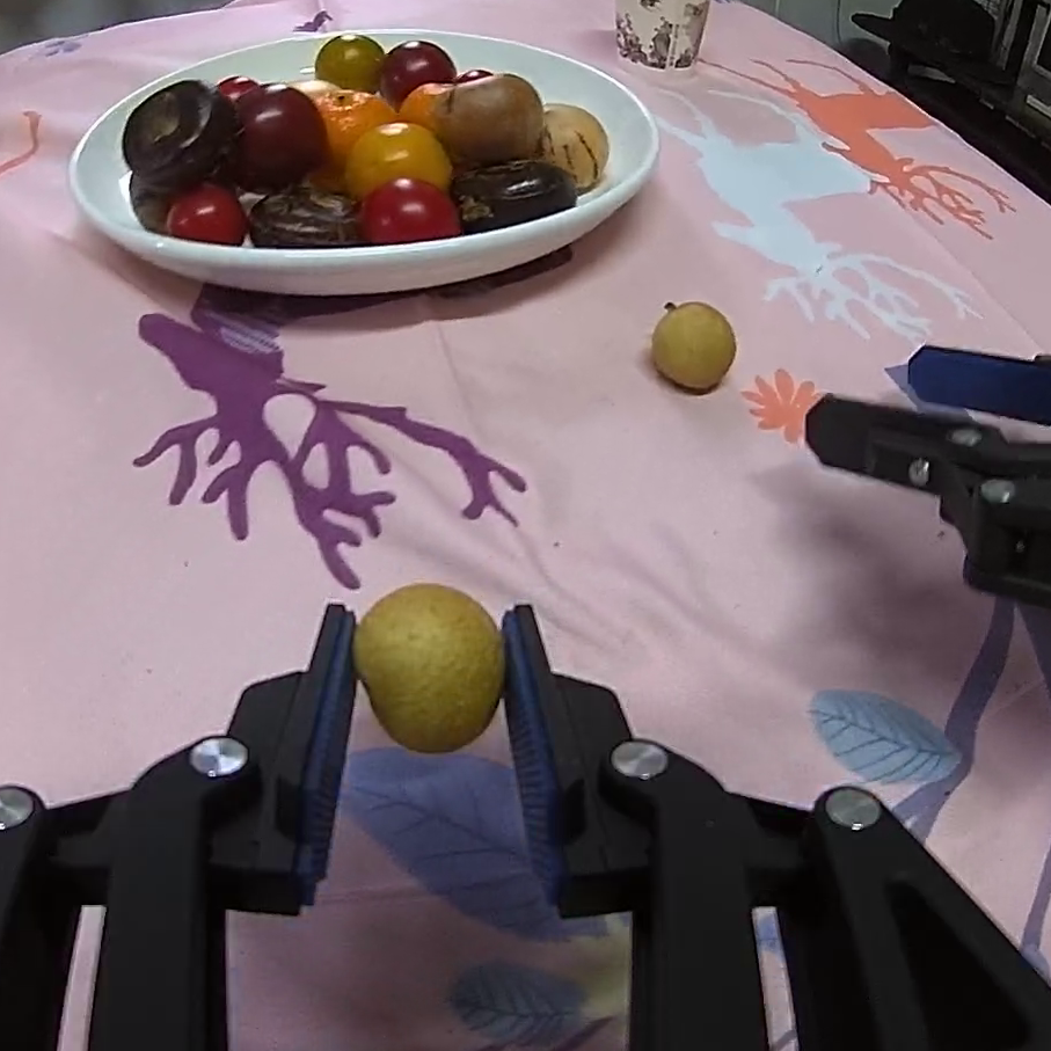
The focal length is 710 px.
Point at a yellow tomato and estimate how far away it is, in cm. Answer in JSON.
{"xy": [389, 153], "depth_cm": 22.9}
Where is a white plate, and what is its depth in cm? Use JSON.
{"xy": [338, 274], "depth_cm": 20.6}
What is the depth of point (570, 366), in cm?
21.8
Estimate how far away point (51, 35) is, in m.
0.808
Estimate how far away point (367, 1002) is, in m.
0.103
